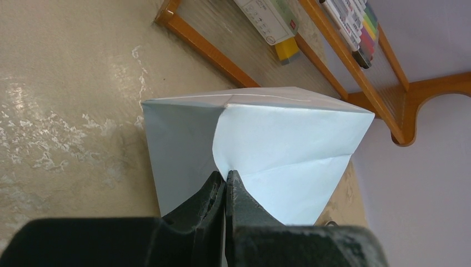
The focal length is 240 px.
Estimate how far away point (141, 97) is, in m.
0.292
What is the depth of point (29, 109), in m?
0.222
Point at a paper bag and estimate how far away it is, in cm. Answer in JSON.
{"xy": [281, 133], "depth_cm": 16.7}
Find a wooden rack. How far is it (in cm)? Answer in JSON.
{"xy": [395, 101], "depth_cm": 47.9}
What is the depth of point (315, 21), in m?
0.276
